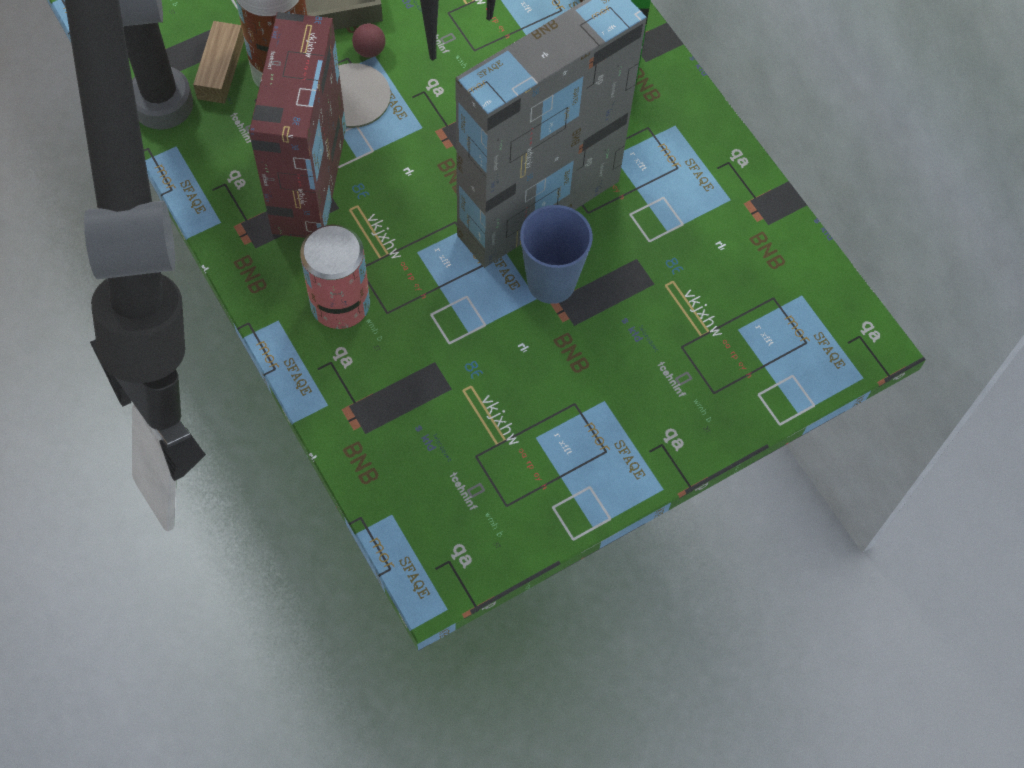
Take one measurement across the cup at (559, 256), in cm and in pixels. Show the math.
Real size ≈ 10.5 cm
Endpoints: (551, 205), (566, 298)
Size in the image = sqrt((566 - 551)^2 + (298 - 205)^2) = 94 px
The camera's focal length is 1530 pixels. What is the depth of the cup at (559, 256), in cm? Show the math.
Distance = focal length * real size / size in the image = 1530 * 10.5 / 94 = 170.9 cm
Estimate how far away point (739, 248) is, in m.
1.75
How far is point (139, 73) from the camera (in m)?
1.72
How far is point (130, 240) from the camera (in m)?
1.16
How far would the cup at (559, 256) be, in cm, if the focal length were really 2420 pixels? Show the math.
Distance = focal length * real size / size in the image = 2420 * 10.5 / 94 = 270.3 cm
